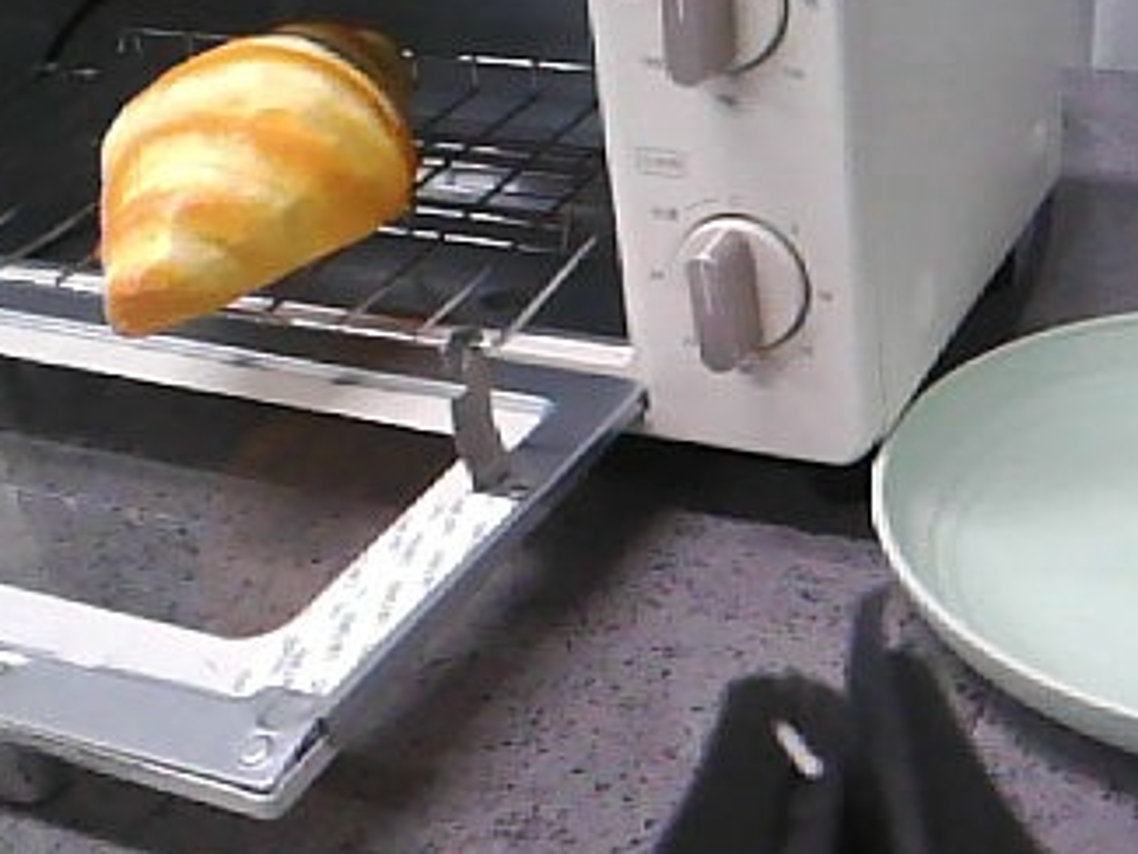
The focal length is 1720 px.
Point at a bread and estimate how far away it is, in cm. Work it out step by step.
Location: (260, 159)
Endpoints: (193, 58), (296, 268)
Size in pixels = √((296 − 193)² + (268 − 58)²) = 234 px
True size ≈ 6.5 cm
Depth = focal length × true size ÷ size in pixels = 1720 × 6.5 ÷ 234 = 47.8 cm
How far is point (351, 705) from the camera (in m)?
0.361
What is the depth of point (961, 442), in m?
0.474
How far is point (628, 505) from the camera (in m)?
0.488
